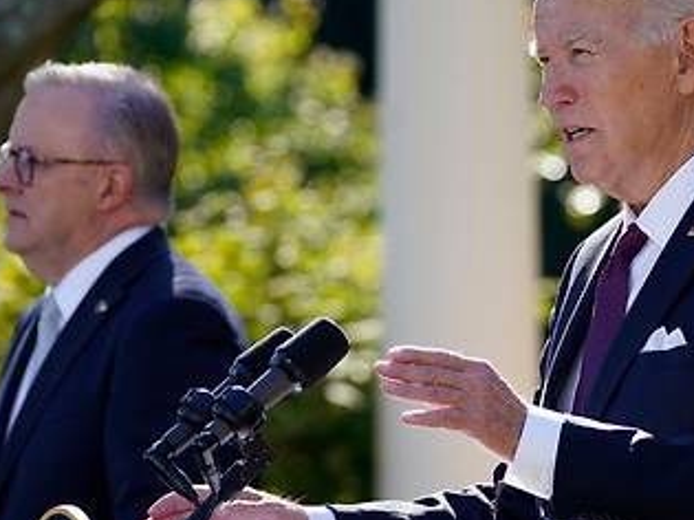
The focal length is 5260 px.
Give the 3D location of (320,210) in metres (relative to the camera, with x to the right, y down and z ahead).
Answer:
(-0.14, -0.25, 26.99)

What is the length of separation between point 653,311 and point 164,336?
10.4 ft

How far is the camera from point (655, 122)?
298 inches

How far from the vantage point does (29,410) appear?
34.8 ft

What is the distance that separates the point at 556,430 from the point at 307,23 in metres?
48.3

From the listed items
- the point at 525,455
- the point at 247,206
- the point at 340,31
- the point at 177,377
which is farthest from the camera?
the point at 340,31

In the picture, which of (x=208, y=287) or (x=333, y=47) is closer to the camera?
(x=208, y=287)

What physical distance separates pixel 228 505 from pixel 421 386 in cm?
114

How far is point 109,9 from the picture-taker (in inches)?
1587

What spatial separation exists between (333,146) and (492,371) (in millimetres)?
38789

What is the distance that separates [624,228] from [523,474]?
1083 millimetres

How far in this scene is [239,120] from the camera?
44.3 metres

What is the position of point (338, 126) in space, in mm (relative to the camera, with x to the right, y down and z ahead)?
(-78, -1178, 46457)

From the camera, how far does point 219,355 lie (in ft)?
34.4

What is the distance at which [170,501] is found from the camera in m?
7.75

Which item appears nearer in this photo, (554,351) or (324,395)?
(554,351)

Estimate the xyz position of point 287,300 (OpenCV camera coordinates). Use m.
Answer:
(-0.25, 0.17, 22.42)

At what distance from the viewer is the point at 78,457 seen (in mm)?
10418

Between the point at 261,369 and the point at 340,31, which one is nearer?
the point at 261,369

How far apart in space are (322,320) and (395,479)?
39.9ft

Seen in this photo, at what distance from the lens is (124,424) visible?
10247mm

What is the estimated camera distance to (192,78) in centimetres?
4518

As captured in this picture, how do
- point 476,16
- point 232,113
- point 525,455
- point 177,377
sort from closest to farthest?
1. point 525,455
2. point 177,377
3. point 476,16
4. point 232,113
